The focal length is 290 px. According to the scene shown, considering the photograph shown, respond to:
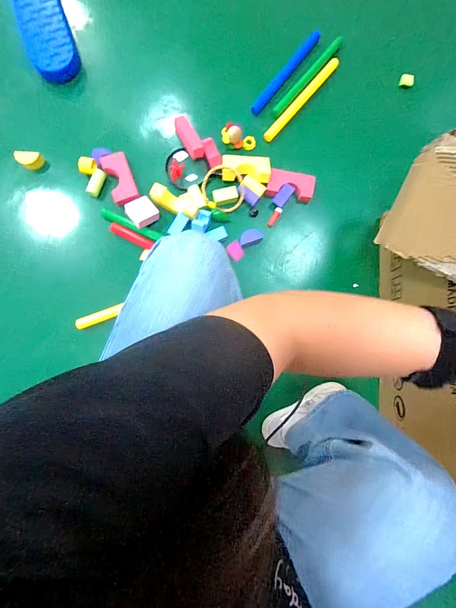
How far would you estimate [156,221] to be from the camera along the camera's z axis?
891mm

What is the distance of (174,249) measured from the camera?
400 mm

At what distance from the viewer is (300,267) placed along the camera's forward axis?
3.025ft

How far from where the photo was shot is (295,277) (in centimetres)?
92.1

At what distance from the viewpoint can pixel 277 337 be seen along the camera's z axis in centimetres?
21.5

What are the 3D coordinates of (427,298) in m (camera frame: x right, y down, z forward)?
(0.438, -0.012, 0.645)

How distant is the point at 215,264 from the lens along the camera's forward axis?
39.6cm

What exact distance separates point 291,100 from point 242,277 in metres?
0.625

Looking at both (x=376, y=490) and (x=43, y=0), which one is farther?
(x=43, y=0)

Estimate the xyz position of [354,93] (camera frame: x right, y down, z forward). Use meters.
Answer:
(0.445, -0.741, 1.033)

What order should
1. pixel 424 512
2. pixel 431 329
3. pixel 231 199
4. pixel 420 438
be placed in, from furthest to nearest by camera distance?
pixel 231 199
pixel 420 438
pixel 424 512
pixel 431 329

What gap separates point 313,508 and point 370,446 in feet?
0.351

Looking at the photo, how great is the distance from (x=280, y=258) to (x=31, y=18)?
1.073 meters

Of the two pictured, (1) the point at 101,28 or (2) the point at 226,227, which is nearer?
(2) the point at 226,227

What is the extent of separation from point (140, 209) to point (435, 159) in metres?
0.738

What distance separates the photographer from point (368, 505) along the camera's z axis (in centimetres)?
34.8

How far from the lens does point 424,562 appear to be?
1.034 ft

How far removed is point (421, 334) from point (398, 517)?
0.765 feet

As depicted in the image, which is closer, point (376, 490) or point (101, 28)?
point (376, 490)

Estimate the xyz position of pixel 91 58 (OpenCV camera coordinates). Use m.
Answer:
(-0.456, -0.819, 0.979)

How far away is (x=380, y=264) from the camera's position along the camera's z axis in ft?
3.025

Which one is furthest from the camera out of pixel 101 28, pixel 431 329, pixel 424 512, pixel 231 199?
pixel 101 28

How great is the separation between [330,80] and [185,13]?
536 mm
